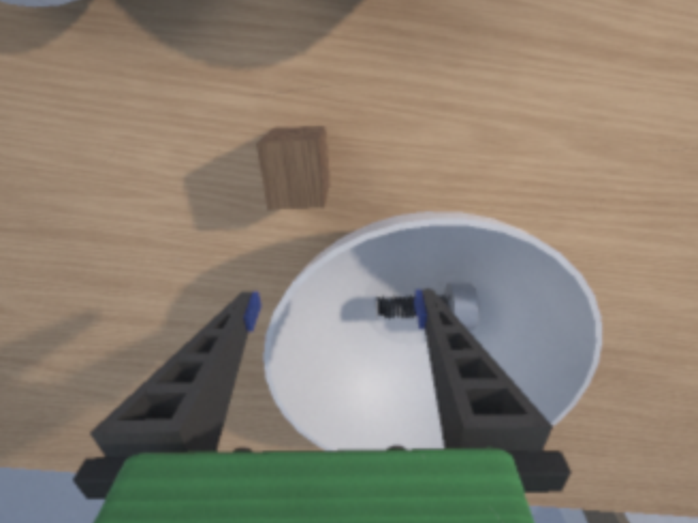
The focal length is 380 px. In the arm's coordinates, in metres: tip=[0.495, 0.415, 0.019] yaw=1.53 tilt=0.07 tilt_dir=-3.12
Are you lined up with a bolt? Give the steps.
Bolt: at (455, 297)
Spot straight below the gripper: (342, 244)
Error right in the image ≈ 0.066 m
Error up in the image ≈ -0.046 m
Image right, in the arm's axes = (cos(yaw), sin(yaw)) = (cos(1.53), sin(1.53)) = (0.041, 0.999)
Image up, in the arm's axes = (-sin(yaw), cos(yaw)) = (-0.999, 0.041)
Move = error right × image right + error up × image up = 0.066 × (0.041, 0.999) + (-0.046) × (-0.999, 0.041) = (0.049, 0.064) m
Goal = tip + move = (0.495, 0.415) + (0.049, 0.064) = (0.544, 0.479) m
Distance to move = √(0.049² + 0.064²) = 0.081 m
Lined up (within 0.02 m)? 0.081 ≥ 0.02, so no
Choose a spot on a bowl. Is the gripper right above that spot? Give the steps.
Bowl: at (385, 363)
Spot straight below the gripper: (342, 244)
Error right in the image ≈ 0.026 m
Error up in the image ≈ -0.118 m
Image right, in the arm's axes = (cos(yaw), sin(yaw)) = (cos(1.53), sin(1.53)) = (0.041, 0.999)
Image up, in the arm's axes = (-sin(yaw), cos(yaw)) = (-0.999, 0.041)
Move = error right × image right + error up × image up = 0.026 × (0.041, 0.999) + (-0.118) × (-0.999, 0.041) = (0.119, 0.021) m
Goal = tip + move = (0.495, 0.415) + (0.119, 0.021) = (0.614, 0.436) m
Distance to move = √(0.119² + 0.021²) = 0.121 m
Lined up (within 0.02 m)? 0.121 ≥ 0.02, so no
